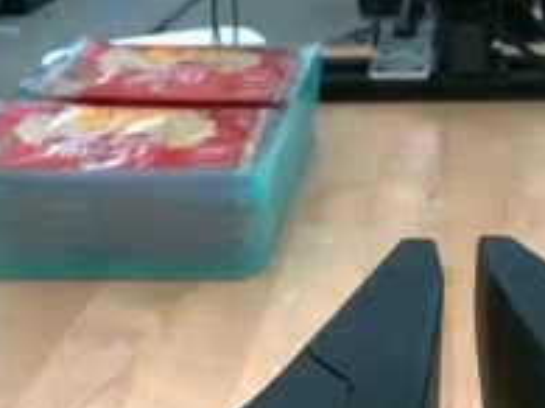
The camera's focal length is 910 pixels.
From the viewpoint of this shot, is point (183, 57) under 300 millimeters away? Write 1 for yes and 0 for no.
0
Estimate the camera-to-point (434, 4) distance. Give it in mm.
729
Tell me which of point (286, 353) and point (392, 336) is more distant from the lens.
point (286, 353)
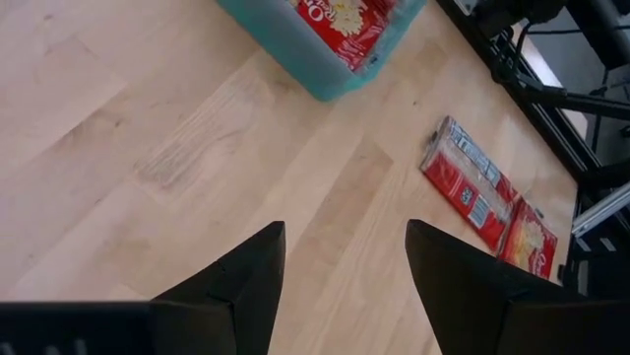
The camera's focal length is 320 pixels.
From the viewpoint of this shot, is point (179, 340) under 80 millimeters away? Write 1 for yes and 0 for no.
1
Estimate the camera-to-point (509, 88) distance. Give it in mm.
523
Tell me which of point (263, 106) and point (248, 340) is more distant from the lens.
point (263, 106)
